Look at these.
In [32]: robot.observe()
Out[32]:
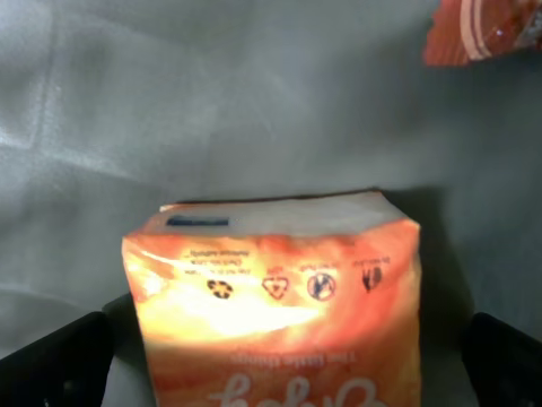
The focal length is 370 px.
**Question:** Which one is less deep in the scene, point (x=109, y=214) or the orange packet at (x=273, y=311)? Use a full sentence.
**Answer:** Looking at point (x=109, y=214) and the orange packet at (x=273, y=311), what sits nearer the lens is the orange packet at (x=273, y=311).

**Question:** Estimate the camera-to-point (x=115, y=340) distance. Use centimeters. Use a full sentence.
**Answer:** Along the camera's viewing axis, point (x=115, y=340) is 10 centimetres out.

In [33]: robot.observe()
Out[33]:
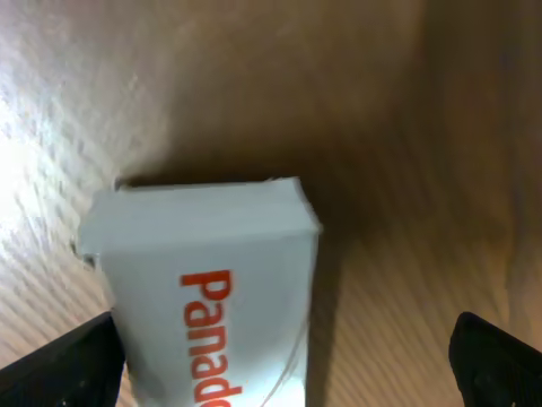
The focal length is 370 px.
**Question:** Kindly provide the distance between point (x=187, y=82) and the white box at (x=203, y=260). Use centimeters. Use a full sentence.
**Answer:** In the real scene, point (x=187, y=82) and the white box at (x=203, y=260) are separated by 4 centimetres, point to point.

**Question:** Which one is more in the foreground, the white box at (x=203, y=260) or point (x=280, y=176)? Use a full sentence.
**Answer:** Of point (x=280, y=176) and the white box at (x=203, y=260), the one nearer the lens is the white box at (x=203, y=260).

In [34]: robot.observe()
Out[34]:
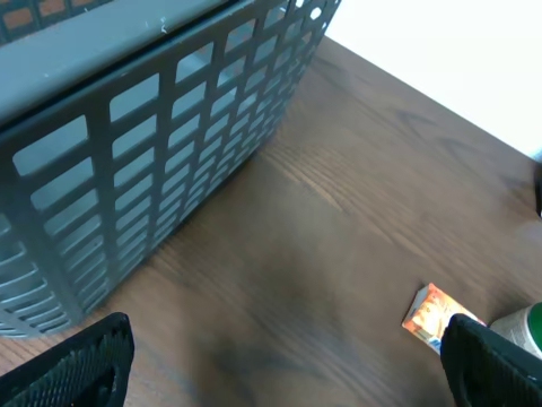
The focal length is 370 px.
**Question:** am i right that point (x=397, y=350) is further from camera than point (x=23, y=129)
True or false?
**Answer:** True

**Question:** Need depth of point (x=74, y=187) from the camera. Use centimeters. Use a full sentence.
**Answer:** In this image, the depth of point (x=74, y=187) is roughly 15 centimetres.

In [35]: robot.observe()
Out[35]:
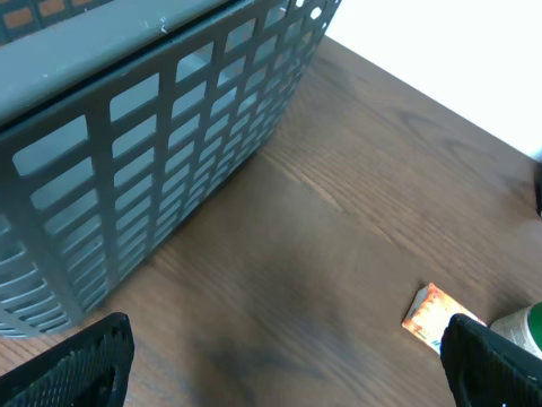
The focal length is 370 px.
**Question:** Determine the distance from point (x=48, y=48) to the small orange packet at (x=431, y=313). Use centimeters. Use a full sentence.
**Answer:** The distance separating point (x=48, y=48) and the small orange packet at (x=431, y=313) is roughly 37 centimetres.

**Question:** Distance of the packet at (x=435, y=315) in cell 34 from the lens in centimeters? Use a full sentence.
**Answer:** The packet at (x=435, y=315) in cell 34 lies at roughly 36 centimetres from the camera.

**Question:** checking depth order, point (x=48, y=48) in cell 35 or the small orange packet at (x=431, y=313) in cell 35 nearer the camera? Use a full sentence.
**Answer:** For point (x=48, y=48) in cell 35 versus the small orange packet at (x=431, y=313) in cell 35, closer to the camera is point (x=48, y=48) in cell 35.

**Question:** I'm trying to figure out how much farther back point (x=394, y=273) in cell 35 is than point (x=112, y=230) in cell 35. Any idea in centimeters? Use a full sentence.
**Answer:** The front-to-back separation from point (x=112, y=230) in cell 35 back to point (x=394, y=273) in cell 35 is 20 centimetres.

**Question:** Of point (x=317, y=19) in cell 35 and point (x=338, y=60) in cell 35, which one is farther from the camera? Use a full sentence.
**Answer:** Checking point (x=338, y=60) in cell 35 against point (x=317, y=19) in cell 35, the farther from the camera turns out to be point (x=338, y=60) in cell 35.

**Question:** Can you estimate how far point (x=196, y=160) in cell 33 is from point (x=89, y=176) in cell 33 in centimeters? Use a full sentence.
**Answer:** Point (x=196, y=160) in cell 33 lies at a distance from point (x=89, y=176) in cell 33 of about 3 centimetres.

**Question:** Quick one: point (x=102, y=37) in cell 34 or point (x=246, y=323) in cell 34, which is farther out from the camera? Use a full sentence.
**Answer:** Between point (x=246, y=323) in cell 34 and point (x=102, y=37) in cell 34, the more distant from the lens is point (x=246, y=323) in cell 34.

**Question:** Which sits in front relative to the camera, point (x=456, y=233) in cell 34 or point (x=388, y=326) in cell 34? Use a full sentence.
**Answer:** Of point (x=456, y=233) in cell 34 and point (x=388, y=326) in cell 34, the camera is closer to point (x=388, y=326) in cell 34.

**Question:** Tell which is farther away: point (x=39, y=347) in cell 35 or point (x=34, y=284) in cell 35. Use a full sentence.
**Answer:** As for point (x=39, y=347) in cell 35 and point (x=34, y=284) in cell 35, the farther away is point (x=39, y=347) in cell 35.

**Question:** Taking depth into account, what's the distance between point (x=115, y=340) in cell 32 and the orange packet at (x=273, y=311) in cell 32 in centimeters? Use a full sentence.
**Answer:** The Euclidean distance from point (x=115, y=340) in cell 32 to the orange packet at (x=273, y=311) in cell 32 measures 5 centimetres.

